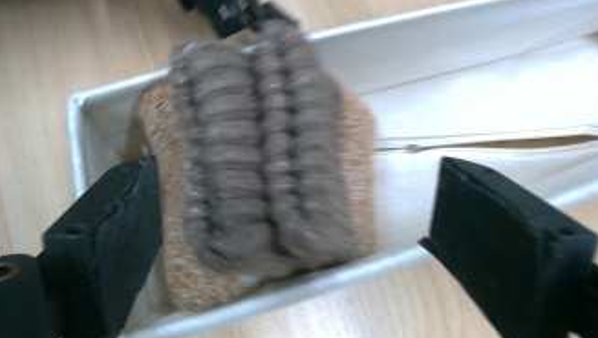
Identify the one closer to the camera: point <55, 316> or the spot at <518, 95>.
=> Point <55, 316> is the nearer one.
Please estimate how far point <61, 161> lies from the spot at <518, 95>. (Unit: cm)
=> It comes to 32.1 cm.
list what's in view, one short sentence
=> A white box on a wooden surface holding a ribbed grey-brown bundle on a tan speckled piece, with black gripper fingers at the edges and a dark object at the top.
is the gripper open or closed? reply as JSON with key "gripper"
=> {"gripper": "open"}
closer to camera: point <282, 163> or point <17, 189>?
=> Point <282, 163> is closest.
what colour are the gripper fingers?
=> black
